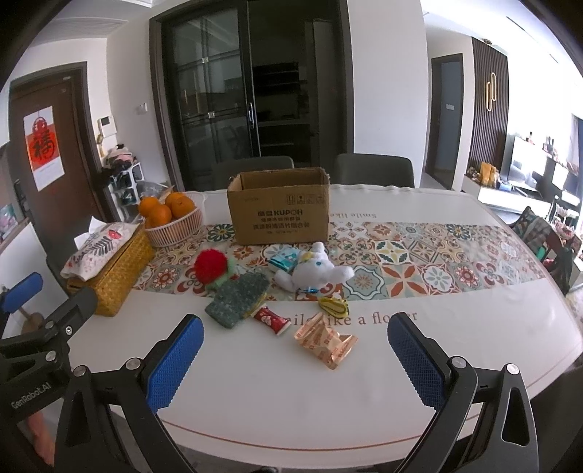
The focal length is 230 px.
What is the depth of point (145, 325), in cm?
37.8
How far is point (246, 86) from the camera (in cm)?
135.4
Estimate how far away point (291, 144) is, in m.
1.823
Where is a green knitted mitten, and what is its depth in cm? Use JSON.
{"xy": [239, 298], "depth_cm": 40.5}
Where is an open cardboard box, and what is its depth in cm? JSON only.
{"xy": [279, 209], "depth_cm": 50.8}
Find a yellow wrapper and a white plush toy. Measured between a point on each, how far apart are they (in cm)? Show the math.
Yellow wrapper: at (333, 305), depth: about 39.6 cm
White plush toy: at (315, 271), depth: about 40.1 cm
Difference across the image: about 7.2 cm
Depth difference = 40.1 - 39.6 = 0.5 cm
Straight-line distance = sqrt(difference across the image^2 + depth difference^2) = sqrt(7.2^2 + 0.5^2) = 7.2 cm
